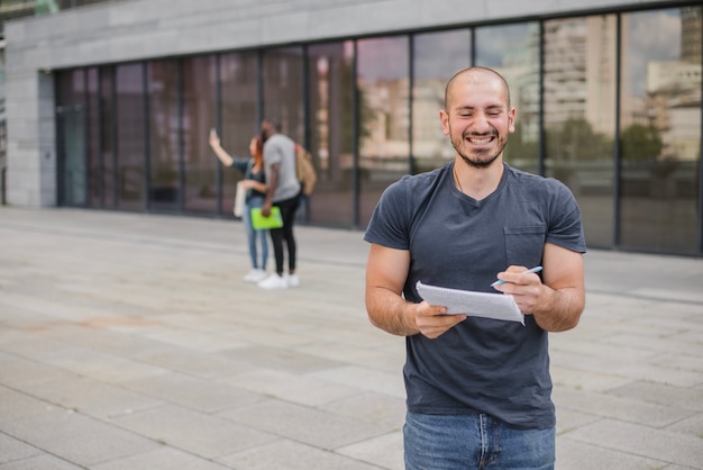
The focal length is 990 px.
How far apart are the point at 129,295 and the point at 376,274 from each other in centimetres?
845

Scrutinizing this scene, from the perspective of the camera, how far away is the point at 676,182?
46.0 ft

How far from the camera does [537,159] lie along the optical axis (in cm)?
1565

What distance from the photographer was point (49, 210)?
25.0m

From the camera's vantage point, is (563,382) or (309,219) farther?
(309,219)

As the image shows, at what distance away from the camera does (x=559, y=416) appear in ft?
19.5

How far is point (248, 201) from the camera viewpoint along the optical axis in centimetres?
1174

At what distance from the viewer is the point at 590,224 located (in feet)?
49.3

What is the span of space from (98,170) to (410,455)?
22.8m

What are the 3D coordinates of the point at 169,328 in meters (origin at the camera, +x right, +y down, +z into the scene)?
(-1.65, 0.85, 8.91)

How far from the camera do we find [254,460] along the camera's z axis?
5.13m

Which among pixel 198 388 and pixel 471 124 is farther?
pixel 198 388

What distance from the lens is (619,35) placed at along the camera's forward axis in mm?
14430

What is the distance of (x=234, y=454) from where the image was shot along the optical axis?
523 centimetres

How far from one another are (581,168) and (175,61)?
1055 cm

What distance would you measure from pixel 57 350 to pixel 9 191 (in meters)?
20.2

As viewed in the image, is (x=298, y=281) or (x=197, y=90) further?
(x=197, y=90)

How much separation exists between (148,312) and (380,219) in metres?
7.29

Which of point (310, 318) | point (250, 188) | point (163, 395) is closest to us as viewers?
point (163, 395)

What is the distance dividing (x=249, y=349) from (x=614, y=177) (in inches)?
329

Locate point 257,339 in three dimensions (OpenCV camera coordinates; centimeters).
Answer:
(-80, 89, 843)

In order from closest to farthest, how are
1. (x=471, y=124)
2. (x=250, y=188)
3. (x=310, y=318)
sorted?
(x=471, y=124) < (x=310, y=318) < (x=250, y=188)

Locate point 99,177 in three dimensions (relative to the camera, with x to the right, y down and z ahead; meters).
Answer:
(-6.30, -1.45, 24.69)
